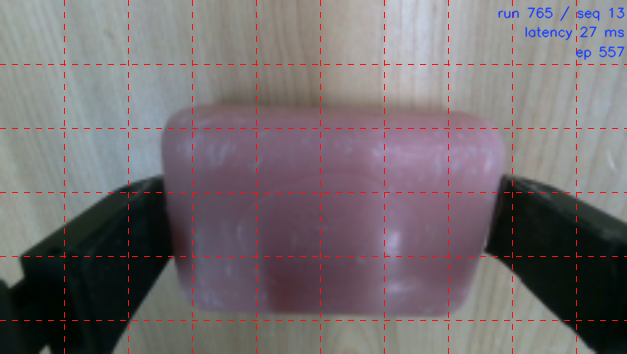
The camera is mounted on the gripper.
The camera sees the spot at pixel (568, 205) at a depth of 66 mm.
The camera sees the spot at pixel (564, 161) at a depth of 95 mm.
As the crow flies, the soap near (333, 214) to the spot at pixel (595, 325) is 53 mm.
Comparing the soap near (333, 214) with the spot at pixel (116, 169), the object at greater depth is the spot at pixel (116, 169).
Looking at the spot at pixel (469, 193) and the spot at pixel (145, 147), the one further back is the spot at pixel (145, 147).
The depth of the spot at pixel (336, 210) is 68 mm.
